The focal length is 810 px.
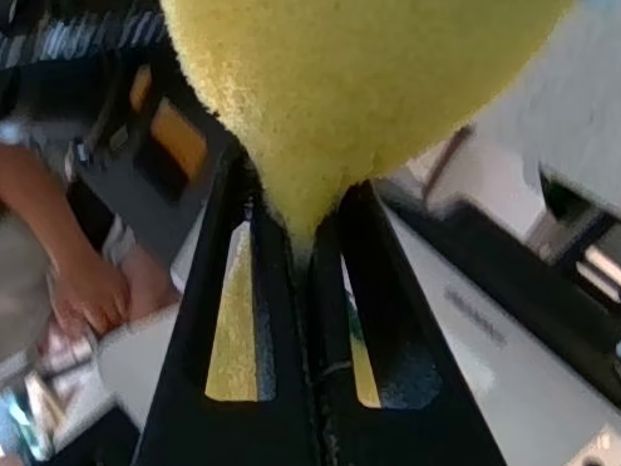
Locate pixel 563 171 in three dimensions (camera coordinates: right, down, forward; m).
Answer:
(0.111, -0.028, 0.375)

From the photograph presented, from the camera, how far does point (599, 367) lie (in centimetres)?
46.5

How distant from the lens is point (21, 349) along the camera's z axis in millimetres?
1380

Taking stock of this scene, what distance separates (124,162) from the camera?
0.598 m

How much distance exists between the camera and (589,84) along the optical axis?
35.1 centimetres

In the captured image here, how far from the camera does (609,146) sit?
358 millimetres

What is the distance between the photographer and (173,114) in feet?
1.917

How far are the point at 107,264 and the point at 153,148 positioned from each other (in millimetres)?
710

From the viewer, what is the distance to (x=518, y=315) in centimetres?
46.5

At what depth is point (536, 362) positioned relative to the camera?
44.1 cm

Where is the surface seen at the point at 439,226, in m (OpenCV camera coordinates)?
(0.078, -0.004, 0.515)

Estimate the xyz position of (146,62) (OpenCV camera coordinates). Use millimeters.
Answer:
(-122, -125, 576)

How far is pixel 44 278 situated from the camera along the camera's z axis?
129.5 centimetres
